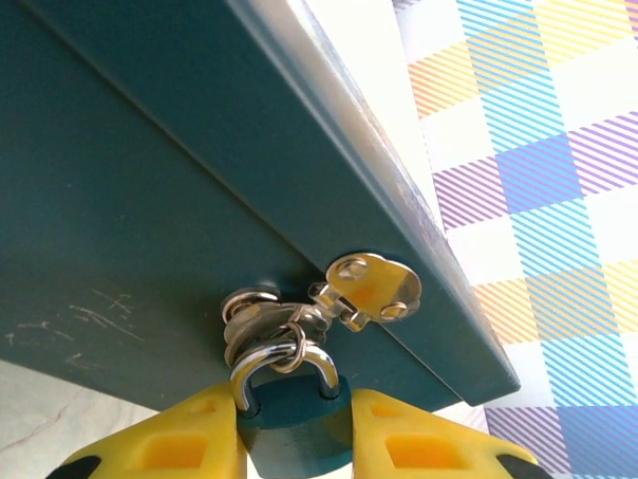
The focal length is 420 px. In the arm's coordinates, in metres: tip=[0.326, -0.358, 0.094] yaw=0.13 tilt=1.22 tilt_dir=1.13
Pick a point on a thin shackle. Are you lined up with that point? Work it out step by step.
Thin shackle: pixel (283, 362)
Spot straight below the gripper: (104, 425)
Gap right in the image ≈ -0.018 m (as if seen from straight overhead; perspective puts the point's pixel right of the landing spot)
Gap up in the image ≈ 0.006 m
Image right, in the arm's axes = (cos(yaw), sin(yaw)) = (cos(0.13), sin(0.13)) = (0.992, 0.130)
Image up, in the arm's axes = (-sin(yaw), cos(yaw)) = (-0.130, 0.992)
Move = gap right * image right + gap up * image up = -0.018 * (0.992, 0.130) + 0.006 * (-0.130, 0.992) = (-0.019, 0.004) m
Goal = tip + move = (0.326, -0.358) + (-0.019, 0.004) = (0.307, -0.354) m
Length of the move = sqrt((-0.019)^2 + 0.004^2) = 0.019 m
Lined up (within 0.02 m)? 0.019 < 0.02, so yes
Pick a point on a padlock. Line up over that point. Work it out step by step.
Padlock: pixel (295, 436)
Spot straight below the gripper: (104, 425)
Gap right in the image ≈ -0.013 m (as if seen from straight overhead; perspective puts the point's pixel right of the landing spot)
Gap up in the image ≈ -0.006 m
Image right, in the arm's axes = (cos(yaw), sin(yaw)) = (cos(0.13), sin(0.13)) = (0.992, 0.130)
Image up, in the arm's axes = (-sin(yaw), cos(yaw)) = (-0.130, 0.992)
Move = gap right * image right + gap up * image up = -0.013 * (0.992, 0.130) + (-0.006) * (-0.130, 0.992) = (-0.012, -0.008) m
Goal = tip + move = (0.326, -0.358) + (-0.012, -0.008) = (0.314, -0.366) m
Length of the move = sqrt((-0.012)^2 + (-0.008)^2) = 0.014 m
Already lined up (within 0.02 m)? 0.014 < 0.02, so yes
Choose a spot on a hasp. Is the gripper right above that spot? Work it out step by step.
Hasp: pixel (369, 287)
Spot straight below the gripper: (104, 425)
Gap right in the image ≈ -0.020 m (as if seen from straight overhead; perspective puts the point's pixel right of the landing spot)
Gap up in the image ≈ 0.017 m
Image right, in the arm's axes = (cos(yaw), sin(yaw)) = (cos(0.13), sin(0.13)) = (0.992, 0.130)
Image up, in the arm's axes = (-sin(yaw), cos(yaw)) = (-0.130, 0.992)
Move = gap right * image right + gap up * image up = -0.020 * (0.992, 0.130) + 0.017 * (-0.130, 0.992) = (-0.022, 0.014) m
Goal = tip + move = (0.326, -0.358) + (-0.022, 0.014) = (0.304, -0.344) m
Length of the move = sqrt((-0.022)^2 + 0.014^2) = 0.026 m
Lined up (within 0.02 m)? 0.026 >= 0.02, so no
